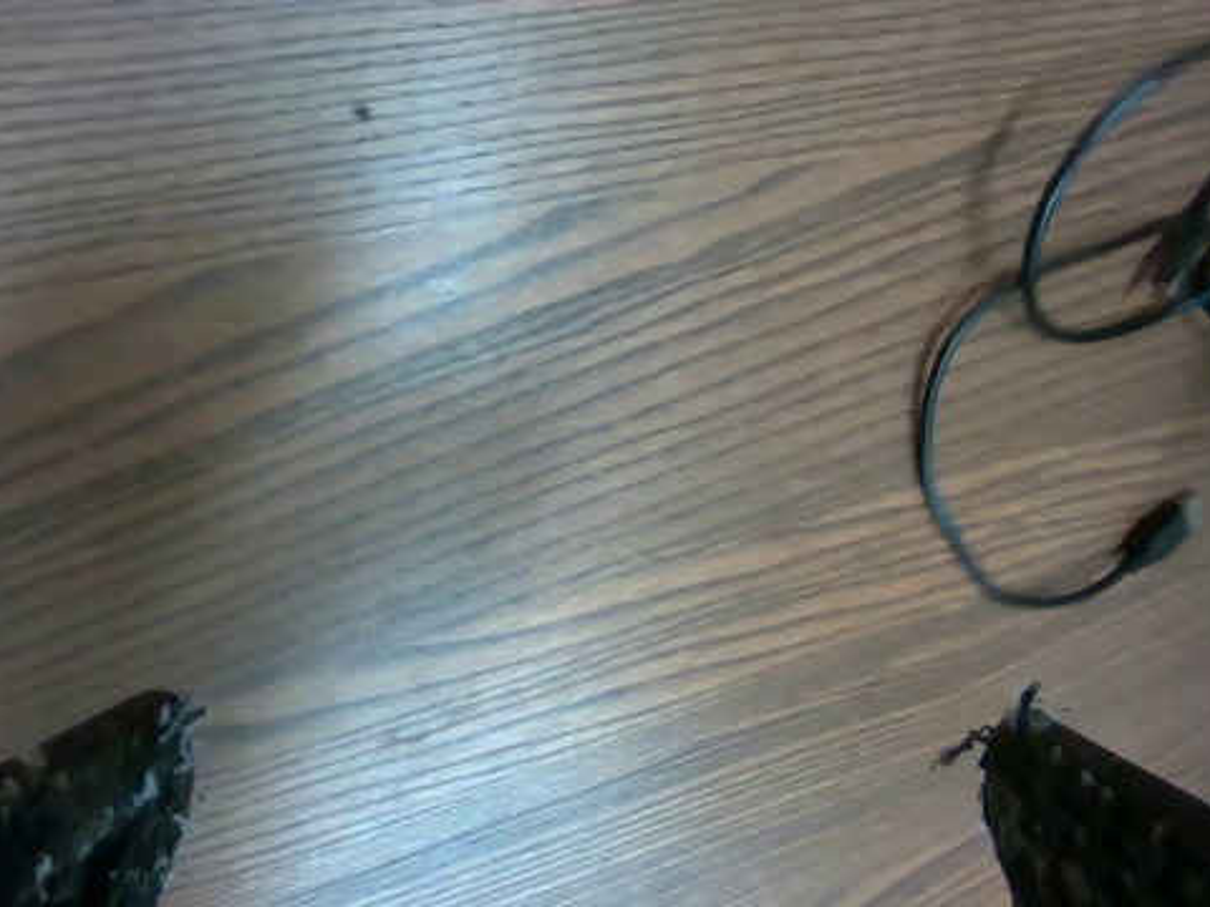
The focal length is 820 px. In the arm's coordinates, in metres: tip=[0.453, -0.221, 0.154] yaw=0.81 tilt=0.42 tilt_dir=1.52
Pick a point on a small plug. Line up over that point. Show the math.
Small plug: at (1160, 530)
Spot straight below the gripper: (424, 469)
Error right in the image ≈ 0.302 m
Error up in the image ≈ -0.042 m
Image right, in the arm's axes = (cos(yaw), sin(yaw)) = (cos(0.81), sin(0.81)) = (0.689, 0.724)
Image up, in the arm's axes = (-sin(yaw), cos(yaw)) = (-0.724, 0.689)
Move = error right × image right + error up × image up = 0.302 × (0.689, 0.724) + (-0.042) × (-0.724, 0.689) = (0.238, 0.190) m
Goal = tip + move = (0.453, -0.221) + (0.238, 0.190) = (0.691, -0.031) m
Distance to move = √(0.238² + 0.190²) = 0.305 m
Lined up before the move (within 0.02 m)? 0.305 ≥ 0.02, so no
